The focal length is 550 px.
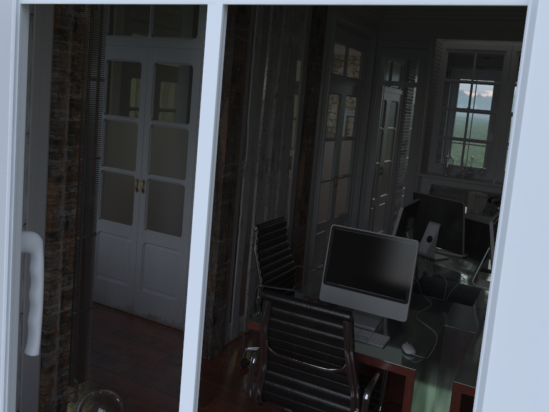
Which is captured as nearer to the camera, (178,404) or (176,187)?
(178,404)

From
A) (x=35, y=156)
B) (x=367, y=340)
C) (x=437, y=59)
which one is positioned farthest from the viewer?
(x=437, y=59)

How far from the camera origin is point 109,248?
4741 mm

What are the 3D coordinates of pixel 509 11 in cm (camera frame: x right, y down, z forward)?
(231, -191, 528)

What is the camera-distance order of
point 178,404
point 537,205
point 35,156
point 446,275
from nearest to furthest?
1. point 537,205
2. point 35,156
3. point 178,404
4. point 446,275

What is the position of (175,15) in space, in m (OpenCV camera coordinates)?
(-0.75, -1.44, 4.14)

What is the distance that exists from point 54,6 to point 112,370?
7.75 ft

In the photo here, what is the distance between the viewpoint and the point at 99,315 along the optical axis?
4.61 metres

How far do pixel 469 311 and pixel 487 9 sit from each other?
11.3ft

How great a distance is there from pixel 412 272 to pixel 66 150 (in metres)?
1.81

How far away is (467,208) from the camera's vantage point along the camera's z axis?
6116 mm

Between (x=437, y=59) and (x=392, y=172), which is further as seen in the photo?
(x=392, y=172)

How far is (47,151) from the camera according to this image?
2615 millimetres

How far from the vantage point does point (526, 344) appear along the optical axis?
39cm

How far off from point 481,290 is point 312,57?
2354 millimetres

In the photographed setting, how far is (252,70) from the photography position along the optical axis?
394 centimetres

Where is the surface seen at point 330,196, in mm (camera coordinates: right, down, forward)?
(580, -95, 5697)

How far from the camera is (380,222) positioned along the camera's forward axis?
741 cm

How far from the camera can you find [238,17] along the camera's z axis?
359 cm

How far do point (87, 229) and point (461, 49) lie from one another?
4.67 metres

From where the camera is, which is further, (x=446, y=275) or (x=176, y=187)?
(x=176, y=187)

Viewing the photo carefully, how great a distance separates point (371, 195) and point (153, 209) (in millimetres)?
2783

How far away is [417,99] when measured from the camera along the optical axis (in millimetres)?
5903
